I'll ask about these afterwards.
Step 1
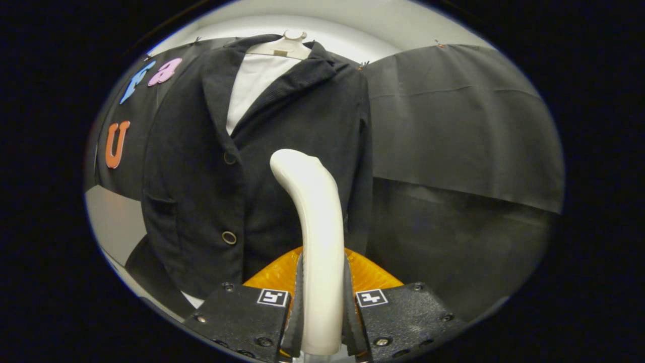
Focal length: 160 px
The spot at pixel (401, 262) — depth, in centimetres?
The spot at pixel (401, 262) sits about 38.1 cm away.
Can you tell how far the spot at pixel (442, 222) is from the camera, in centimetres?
Its depth is about 30.8 cm.
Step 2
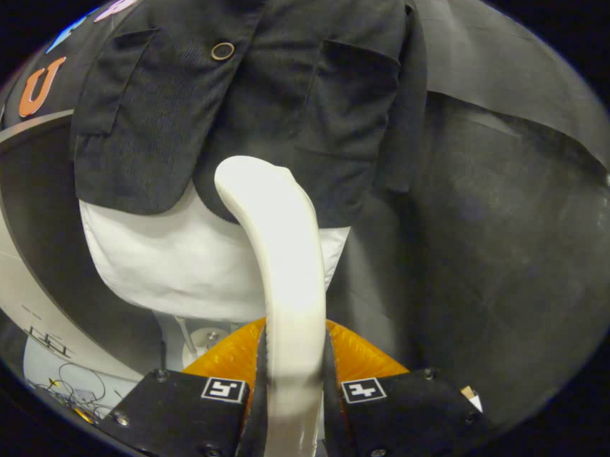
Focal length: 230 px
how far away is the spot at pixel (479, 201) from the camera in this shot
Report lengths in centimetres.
About 29.0 cm.
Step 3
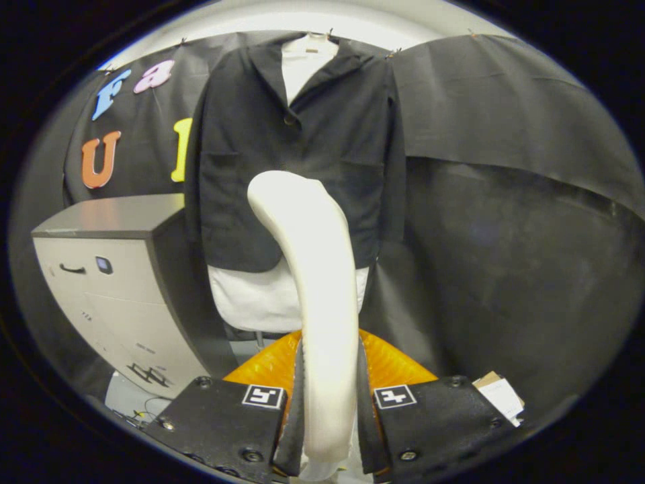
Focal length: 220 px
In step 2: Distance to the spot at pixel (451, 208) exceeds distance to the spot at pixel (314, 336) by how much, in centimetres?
It's 23.0 cm deeper.
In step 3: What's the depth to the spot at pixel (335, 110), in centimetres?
31.5 cm or so.
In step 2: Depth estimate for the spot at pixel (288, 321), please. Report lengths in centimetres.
Approximately 10.8 cm.
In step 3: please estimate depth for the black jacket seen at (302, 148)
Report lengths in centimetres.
I'd estimate 33.6 cm.
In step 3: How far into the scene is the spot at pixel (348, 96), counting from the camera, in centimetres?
The spot at pixel (348, 96) sits about 30.4 cm away.
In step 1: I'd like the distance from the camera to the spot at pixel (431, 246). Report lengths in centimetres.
Estimated at 31.8 cm.
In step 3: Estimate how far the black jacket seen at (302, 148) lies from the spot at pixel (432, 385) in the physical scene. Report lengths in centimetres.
Around 38.0 cm.
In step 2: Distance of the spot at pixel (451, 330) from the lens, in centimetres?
Maybe 31.4 cm.
